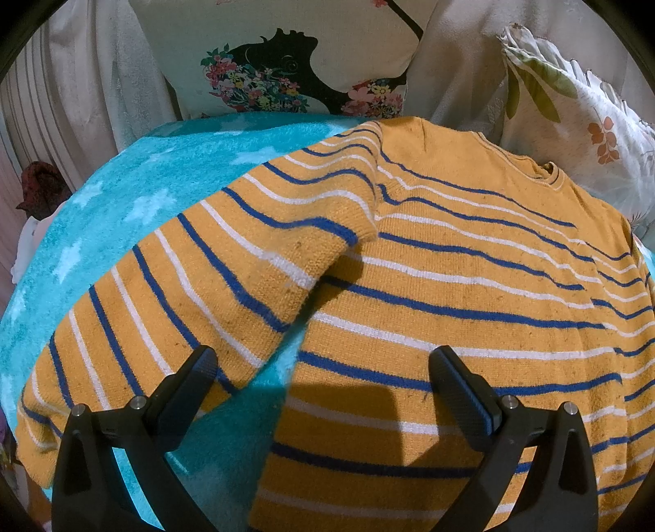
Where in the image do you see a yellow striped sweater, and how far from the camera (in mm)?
(450, 286), 124 mm
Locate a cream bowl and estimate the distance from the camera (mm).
This image doesn't seem to have a cream bowl in it.
